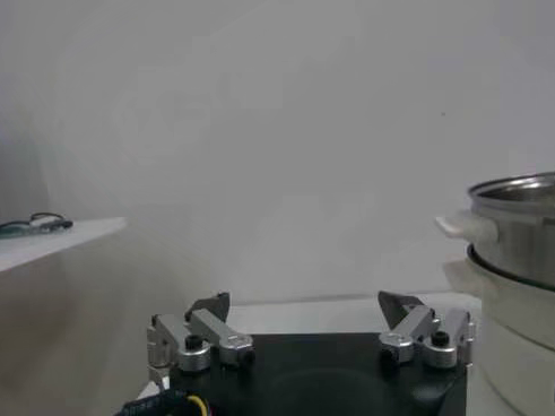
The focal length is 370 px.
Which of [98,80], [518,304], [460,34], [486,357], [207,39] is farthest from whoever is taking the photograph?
[98,80]

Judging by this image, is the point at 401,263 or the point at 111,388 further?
the point at 111,388

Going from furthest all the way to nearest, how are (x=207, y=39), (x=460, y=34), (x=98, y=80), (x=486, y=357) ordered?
(x=98, y=80)
(x=207, y=39)
(x=460, y=34)
(x=486, y=357)

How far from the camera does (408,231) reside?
683 millimetres

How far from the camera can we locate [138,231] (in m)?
0.770

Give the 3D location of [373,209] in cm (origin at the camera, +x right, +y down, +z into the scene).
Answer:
(17.9, 0.3, 68.8)

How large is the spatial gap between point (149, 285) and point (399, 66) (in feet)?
2.126

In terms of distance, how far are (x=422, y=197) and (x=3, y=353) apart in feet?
3.220

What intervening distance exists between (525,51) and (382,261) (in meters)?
0.433

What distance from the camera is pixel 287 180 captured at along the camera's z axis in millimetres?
706

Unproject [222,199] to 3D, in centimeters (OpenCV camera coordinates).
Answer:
(-10.8, -1.7, 73.2)

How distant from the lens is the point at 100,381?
2.730 ft

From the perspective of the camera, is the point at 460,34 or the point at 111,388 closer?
the point at 460,34

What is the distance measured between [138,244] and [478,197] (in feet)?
2.113

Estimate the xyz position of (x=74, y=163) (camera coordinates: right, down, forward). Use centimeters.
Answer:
(-42.1, -9.2, 77.4)

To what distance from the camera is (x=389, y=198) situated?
0.680 metres

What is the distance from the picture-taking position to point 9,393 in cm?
87.3

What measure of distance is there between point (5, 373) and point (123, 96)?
2.300 feet

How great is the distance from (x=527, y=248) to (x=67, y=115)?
0.815 meters

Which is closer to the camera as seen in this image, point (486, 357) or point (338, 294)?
point (486, 357)

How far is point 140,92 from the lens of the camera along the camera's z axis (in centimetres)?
72.9

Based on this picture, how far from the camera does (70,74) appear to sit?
2.454 ft

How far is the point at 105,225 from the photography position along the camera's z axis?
1.999ft
